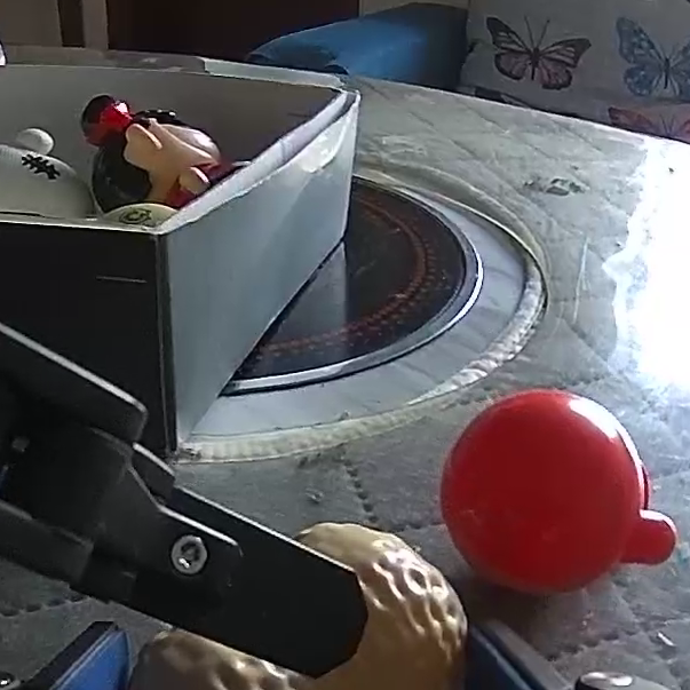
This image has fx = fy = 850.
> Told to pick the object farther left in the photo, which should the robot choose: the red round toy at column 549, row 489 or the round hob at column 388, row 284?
the round hob
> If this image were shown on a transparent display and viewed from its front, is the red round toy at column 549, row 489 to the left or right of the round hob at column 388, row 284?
right
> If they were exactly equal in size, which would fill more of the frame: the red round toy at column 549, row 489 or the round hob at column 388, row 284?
the red round toy
